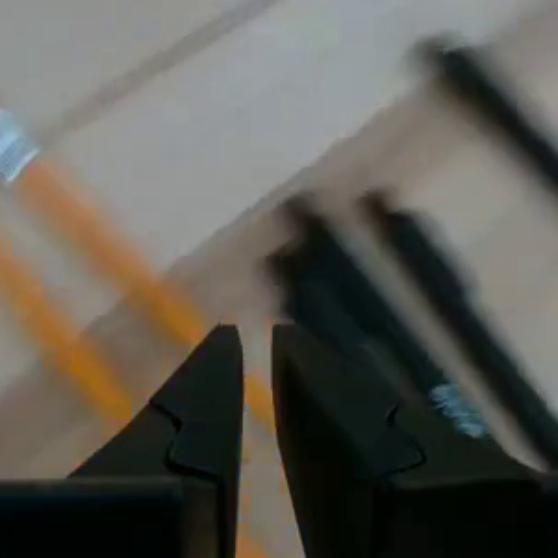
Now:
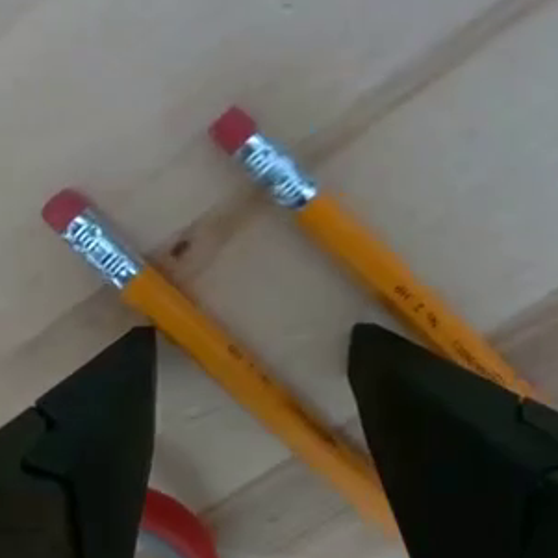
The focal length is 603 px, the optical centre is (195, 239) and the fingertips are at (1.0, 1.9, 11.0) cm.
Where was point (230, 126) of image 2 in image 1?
out of view
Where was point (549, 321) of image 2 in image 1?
[197, 267]
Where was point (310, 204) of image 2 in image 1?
[31, 166]
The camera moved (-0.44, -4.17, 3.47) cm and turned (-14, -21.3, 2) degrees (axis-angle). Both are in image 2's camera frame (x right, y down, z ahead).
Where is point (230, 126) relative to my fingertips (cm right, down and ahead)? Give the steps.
Same point in image 1: out of view, so can't triangulate
Estimated depth ≈ 9.2 cm
Right of the camera = (x − centre x) × depth ÷ focal length = (230 − 195) × 9.2 ÷ 603 = 0.5 cm
Down from the camera = (y − centre y) × depth ÷ focal length = (126 − 239) × 9.2 ÷ 603 = -1.7 cm
From the fingertips = (right, down, depth) − fingertips = (0.5, -1.7, 9.2) − (1.0, 1.9, 11.0) = (-0.5, -3.6, -1.8) cm
Between the fingers? no
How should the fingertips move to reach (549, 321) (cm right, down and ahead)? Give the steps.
Same point in image 1: (197, 267)
Lens distortion: small
Corrected for the turn = (197, 267) rotated by (14, 21.3, -2) degrees = (434, 108)
Parallax in y = 108 − 321 = -213 px
Pixels from centre = 108 − 239 = -131 px
Depth = (focal length × move down − pixels from centre × move ahead) ÷ parallax = (603 × (-4.17) − (-131) × 3.47) ÷ (-213) = (-2514.51 − (-454.57)) ÷ (-213) = -2059.94 ÷ (-213) = 9.7 cm
Right of the camera = (x − centre x) × depth ÷ focal length = (549 − 195) × 9.7 ÷ 603 = 5.7 cm
Down from the camera = (y − centre y) × depth ÷ focal length = (321 − 239) × 9.7 ÷ 603 = 1.3 cm
From the fingertips = (right, down, depth) − fingertips = (5.7, 1.3, 9.7) − (1.0, 1.9, 11.0) = (4.7, -0.6, -1.3) cm
Between the fingers? maybe
